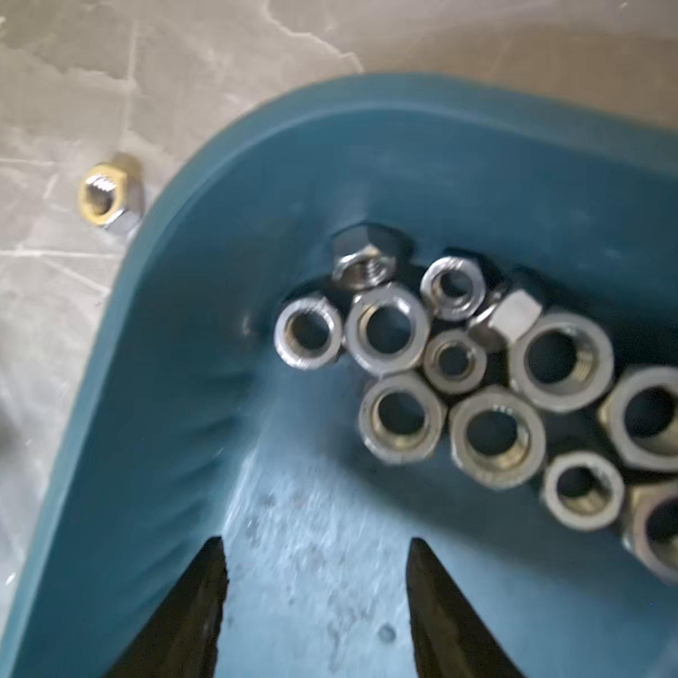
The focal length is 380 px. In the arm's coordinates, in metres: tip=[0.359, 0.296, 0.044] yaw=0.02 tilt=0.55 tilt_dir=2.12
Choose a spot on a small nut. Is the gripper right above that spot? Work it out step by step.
Small nut: at (676, 528)
Going straight down, the gripper lands at: (340, 496)
Gap right in the image: about 0.093 m
Gap up in the image: about 0.003 m
Image right, in the arm's axes = (cos(yaw), sin(yaw)) = (cos(0.02), sin(0.02)) = (1.000, 0.020)
Image up, in the arm's axes = (-sin(yaw), cos(yaw)) = (-0.020, 1.000)
Move = gap right * image right + gap up * image up = 0.093 * (1.000, 0.020) + 0.003 * (-0.020, 1.000) = (0.093, 0.005) m
Target = tip + move = (0.359, 0.296) + (0.093, 0.005) = (0.452, 0.301) m
Distance to move = sqrt(0.093^2 + 0.005^2) = 0.093 m
Lined up (within 0.02 m)? 0.093 >= 0.02, so no
